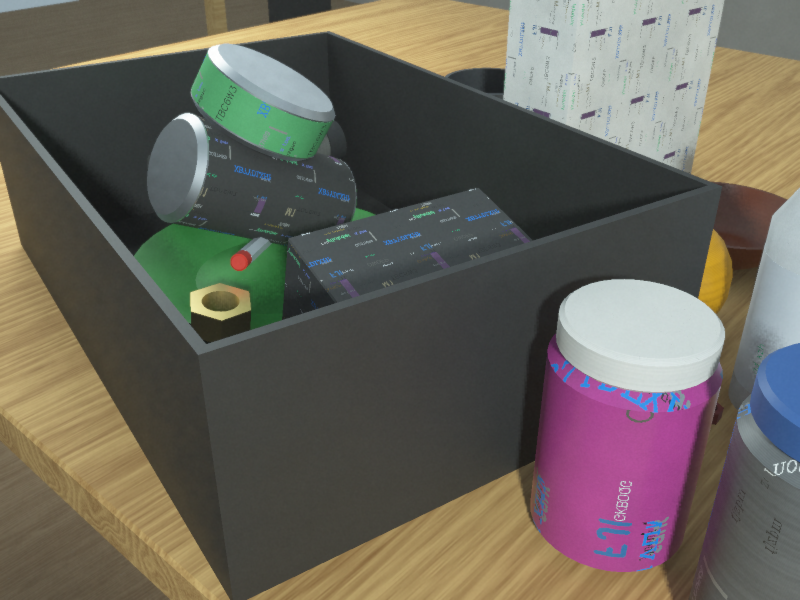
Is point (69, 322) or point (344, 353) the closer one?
point (344, 353)

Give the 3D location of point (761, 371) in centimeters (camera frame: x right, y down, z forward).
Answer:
(11.5, 2.3, 26.6)

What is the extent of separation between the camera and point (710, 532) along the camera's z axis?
0.294 metres

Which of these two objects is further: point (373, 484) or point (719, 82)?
point (719, 82)

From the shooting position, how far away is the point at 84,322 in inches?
17.83

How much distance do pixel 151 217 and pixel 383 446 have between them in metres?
0.371

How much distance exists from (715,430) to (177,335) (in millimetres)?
281

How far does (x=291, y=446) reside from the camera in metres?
0.310

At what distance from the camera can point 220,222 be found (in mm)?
502

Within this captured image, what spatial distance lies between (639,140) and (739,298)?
0.452 feet

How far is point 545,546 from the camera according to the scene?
358 mm

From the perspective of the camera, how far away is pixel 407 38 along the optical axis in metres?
1.155

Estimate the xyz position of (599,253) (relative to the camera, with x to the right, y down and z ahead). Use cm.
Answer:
(8.7, -2.0, 36.3)

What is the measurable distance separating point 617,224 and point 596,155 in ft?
0.329

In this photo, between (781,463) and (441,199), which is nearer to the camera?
(781,463)

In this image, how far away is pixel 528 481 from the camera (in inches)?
15.45

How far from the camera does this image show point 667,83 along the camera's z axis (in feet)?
1.957
